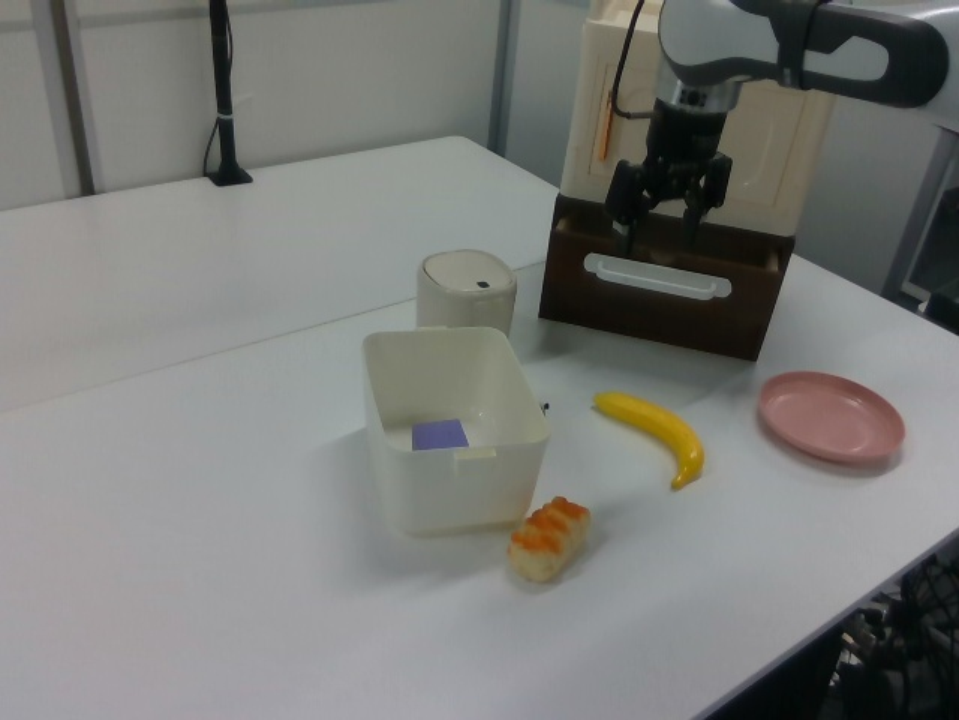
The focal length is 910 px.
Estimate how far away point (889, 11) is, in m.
0.656
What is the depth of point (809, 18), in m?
0.684
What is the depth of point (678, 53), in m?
0.773
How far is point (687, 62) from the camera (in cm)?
77.1
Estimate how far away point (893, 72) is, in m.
0.647
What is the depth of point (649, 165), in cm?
96.4
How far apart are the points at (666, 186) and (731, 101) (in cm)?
10.7
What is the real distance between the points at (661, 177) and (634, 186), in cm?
3.6
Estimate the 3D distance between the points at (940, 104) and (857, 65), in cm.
6.3
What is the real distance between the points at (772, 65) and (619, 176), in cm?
25.9
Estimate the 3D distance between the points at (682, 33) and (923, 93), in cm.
20.3
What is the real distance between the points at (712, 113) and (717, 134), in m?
0.023
